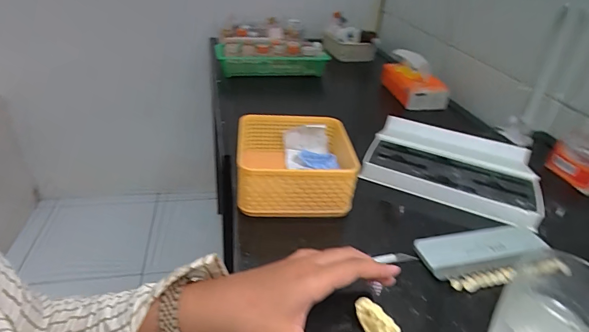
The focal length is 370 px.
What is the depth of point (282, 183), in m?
0.42
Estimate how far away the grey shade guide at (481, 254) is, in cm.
37.5
